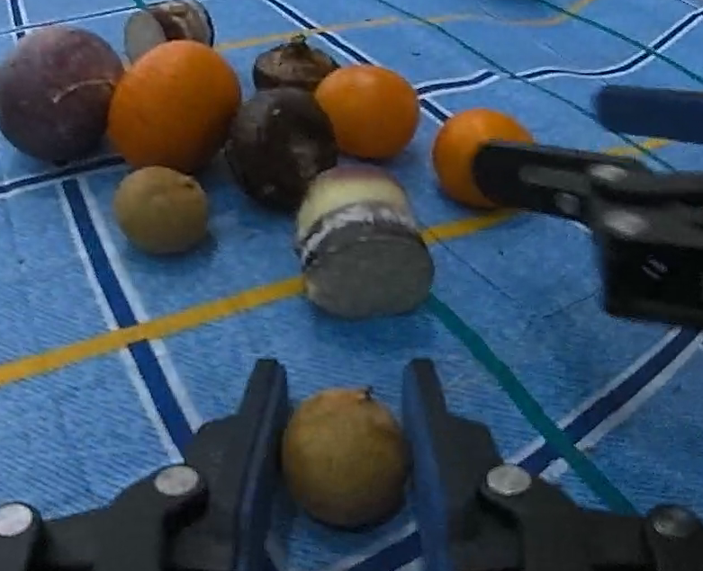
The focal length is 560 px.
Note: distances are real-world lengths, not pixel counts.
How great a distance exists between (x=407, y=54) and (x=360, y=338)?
0.612 ft

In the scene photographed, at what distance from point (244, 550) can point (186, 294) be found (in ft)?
0.290

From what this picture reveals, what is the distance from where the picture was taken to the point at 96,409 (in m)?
0.117

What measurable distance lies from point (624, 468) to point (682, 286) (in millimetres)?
58

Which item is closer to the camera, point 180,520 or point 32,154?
point 180,520

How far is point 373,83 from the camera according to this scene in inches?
7.46

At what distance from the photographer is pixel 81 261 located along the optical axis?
14.7 centimetres

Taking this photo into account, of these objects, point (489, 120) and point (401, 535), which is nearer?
point (401, 535)

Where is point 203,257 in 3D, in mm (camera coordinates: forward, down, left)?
(157, -8, 43)

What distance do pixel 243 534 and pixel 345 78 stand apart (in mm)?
162

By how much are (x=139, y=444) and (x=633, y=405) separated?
0.425 ft

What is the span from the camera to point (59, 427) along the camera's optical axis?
11.2cm

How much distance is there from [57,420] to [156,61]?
0.111 meters

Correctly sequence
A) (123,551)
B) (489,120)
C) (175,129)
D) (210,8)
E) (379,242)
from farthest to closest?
(210,8) > (489,120) > (175,129) > (379,242) > (123,551)

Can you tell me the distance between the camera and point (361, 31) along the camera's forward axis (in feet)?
0.939

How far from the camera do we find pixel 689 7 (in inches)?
13.37

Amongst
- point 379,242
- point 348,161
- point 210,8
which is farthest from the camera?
point 210,8

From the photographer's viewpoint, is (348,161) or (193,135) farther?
(348,161)

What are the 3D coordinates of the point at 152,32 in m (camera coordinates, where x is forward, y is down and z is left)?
(0.211, -0.109, 0.087)

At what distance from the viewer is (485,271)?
0.549 feet

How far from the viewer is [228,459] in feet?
0.290

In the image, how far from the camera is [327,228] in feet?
0.436

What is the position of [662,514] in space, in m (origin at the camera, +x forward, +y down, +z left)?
(0.070, 0.036, -0.048)
